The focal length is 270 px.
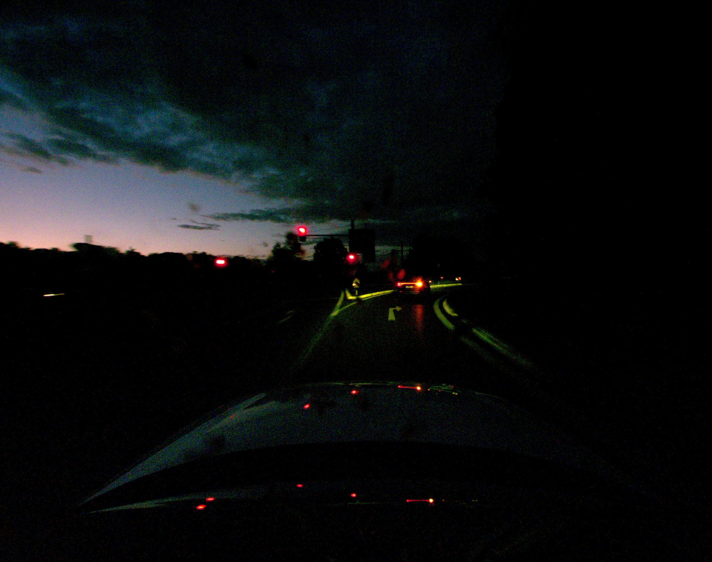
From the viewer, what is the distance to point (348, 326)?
8585 mm

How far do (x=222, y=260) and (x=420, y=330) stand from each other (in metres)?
61.9

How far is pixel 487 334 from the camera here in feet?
21.9

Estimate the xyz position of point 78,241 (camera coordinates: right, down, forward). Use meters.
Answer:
(-29.60, -3.92, 27.94)

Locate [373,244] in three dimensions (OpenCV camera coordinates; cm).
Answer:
(118, -340, 2602)

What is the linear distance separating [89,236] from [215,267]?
27409 mm

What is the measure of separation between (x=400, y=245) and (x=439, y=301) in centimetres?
3086

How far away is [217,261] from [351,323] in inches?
2310

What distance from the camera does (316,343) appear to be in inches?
257

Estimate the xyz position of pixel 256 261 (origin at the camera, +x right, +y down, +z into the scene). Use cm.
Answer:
(-2357, -388, 6025)

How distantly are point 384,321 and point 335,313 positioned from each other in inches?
116

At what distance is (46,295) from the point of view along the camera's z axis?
1190 inches

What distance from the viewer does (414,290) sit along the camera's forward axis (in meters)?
17.1

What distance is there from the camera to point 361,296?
20006 mm

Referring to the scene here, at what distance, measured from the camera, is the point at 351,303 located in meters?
16.0

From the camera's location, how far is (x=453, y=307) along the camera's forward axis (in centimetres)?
1209

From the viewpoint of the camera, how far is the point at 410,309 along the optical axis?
12857 millimetres
